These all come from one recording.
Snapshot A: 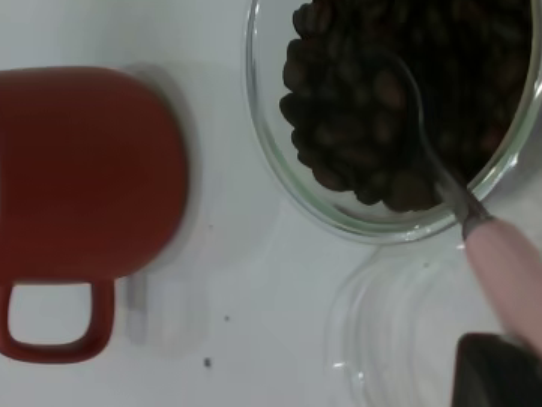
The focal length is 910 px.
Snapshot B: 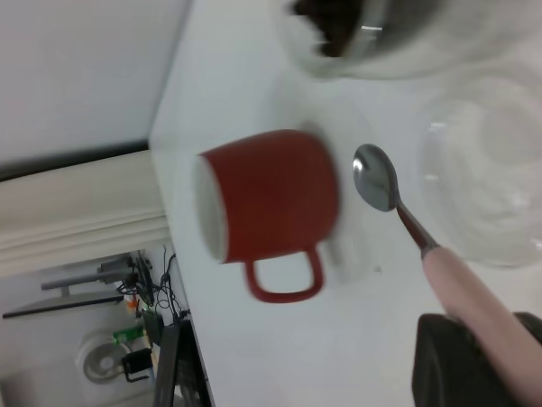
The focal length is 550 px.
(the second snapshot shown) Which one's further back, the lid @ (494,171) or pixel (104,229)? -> Pixel (104,229)
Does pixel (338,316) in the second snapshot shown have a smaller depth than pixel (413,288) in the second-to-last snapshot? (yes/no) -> No
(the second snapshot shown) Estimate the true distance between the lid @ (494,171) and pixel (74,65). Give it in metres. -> 0.593 m
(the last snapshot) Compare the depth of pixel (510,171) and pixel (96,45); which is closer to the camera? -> Pixel (510,171)
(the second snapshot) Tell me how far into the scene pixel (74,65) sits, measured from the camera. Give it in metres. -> 0.704 m
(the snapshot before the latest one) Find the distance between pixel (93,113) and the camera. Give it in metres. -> 0.353 m
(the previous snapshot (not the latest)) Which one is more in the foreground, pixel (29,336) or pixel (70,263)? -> Pixel (70,263)
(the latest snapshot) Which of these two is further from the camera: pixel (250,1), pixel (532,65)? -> Pixel (250,1)
